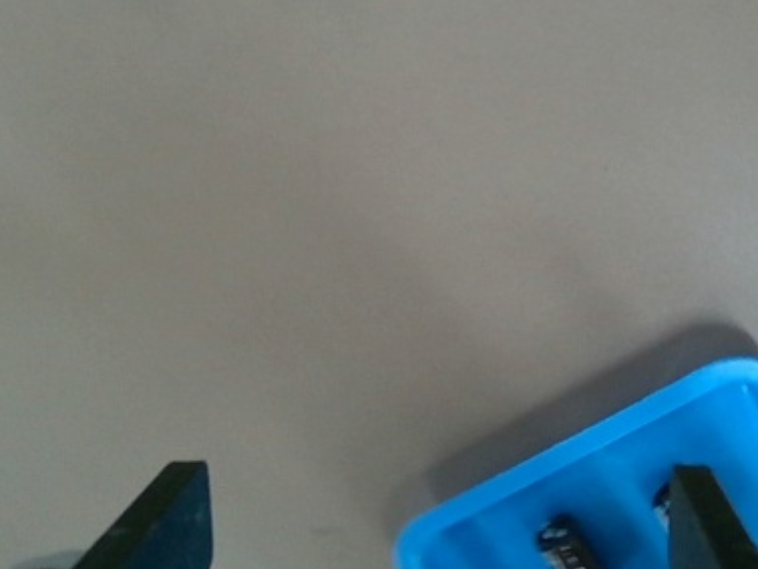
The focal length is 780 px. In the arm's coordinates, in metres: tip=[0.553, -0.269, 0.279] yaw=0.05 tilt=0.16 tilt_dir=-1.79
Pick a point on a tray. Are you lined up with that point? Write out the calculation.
Tray: pixel (505, 563)
Spot straight below the gripper: (491, 200)
Gap right in the image ~ 0.005 m
Gap up in the image ~ -0.245 m
Image right, in the arm's axes = (cos(yaw), sin(yaw)) = (cos(0.05), sin(0.05)) = (0.999, 0.050)
Image up, in the arm's axes = (-sin(yaw), cos(yaw)) = (-0.050, 0.999)
Move = gap right * image right + gap up * image up = 0.005 * (0.999, 0.050) + (-0.245) * (-0.050, 0.999) = (0.017, -0.245) m
Goal = tip + move = (0.553, -0.269) + (0.017, -0.245) = (0.570, -0.514) m
Distance to move = sqrt(0.017**2 + (-0.245)**2) = 0.246 m
Lined up (within 0.02 m)? 0.246 >= 0.02, so no
